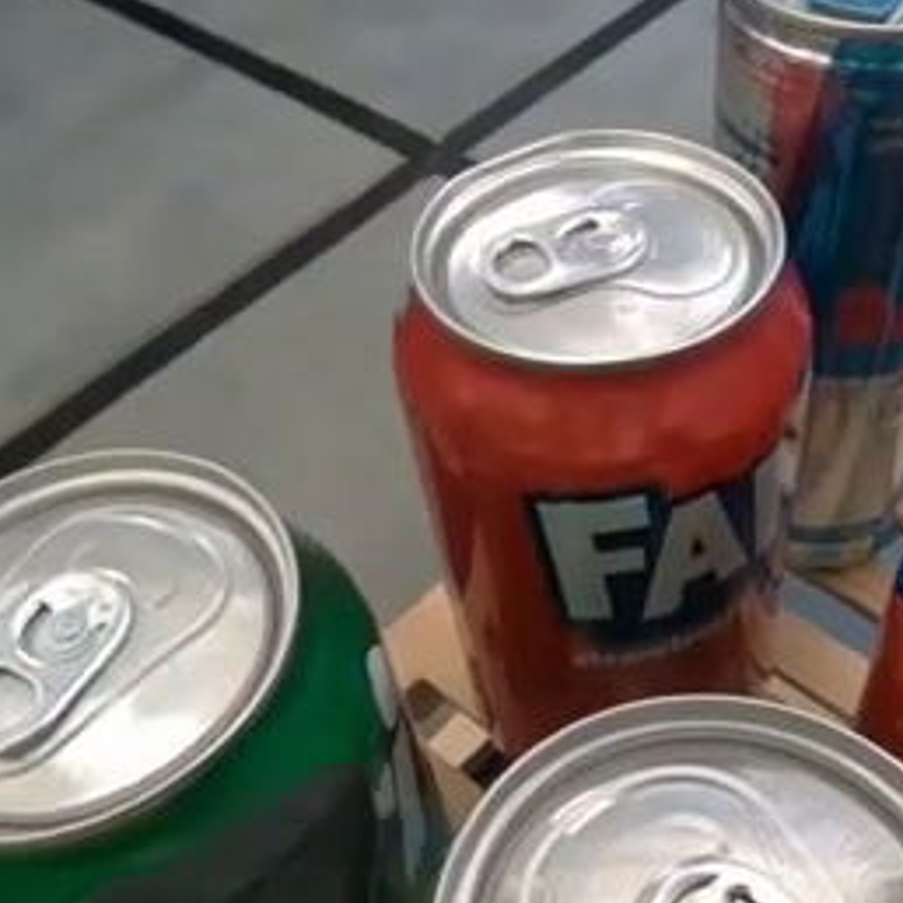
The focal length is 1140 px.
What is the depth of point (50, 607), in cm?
12.2
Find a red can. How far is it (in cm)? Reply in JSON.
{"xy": [603, 323], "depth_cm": 14.5}
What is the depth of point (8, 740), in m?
0.116
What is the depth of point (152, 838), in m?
0.117
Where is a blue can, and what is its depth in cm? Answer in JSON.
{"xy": [866, 64], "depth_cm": 17.3}
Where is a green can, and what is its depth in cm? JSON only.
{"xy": [113, 663], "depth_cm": 11.9}
